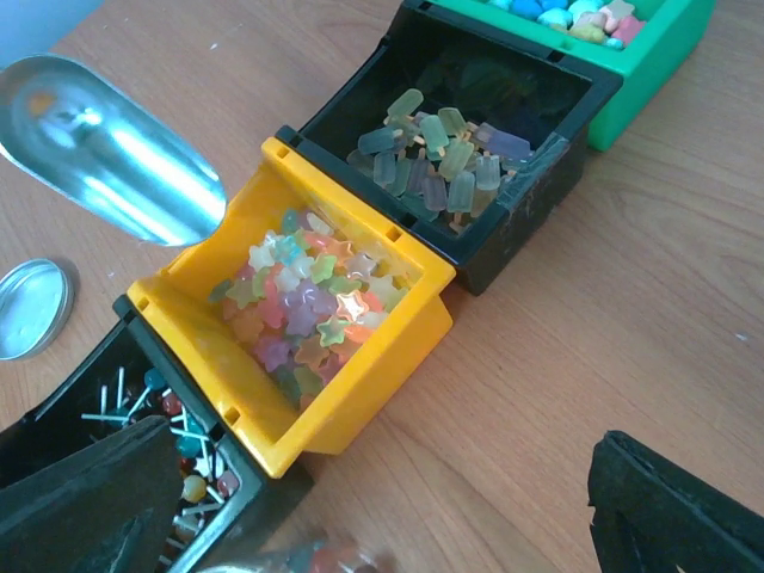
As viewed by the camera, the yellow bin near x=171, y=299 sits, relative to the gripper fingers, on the left.
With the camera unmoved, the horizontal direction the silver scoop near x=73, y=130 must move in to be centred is right.
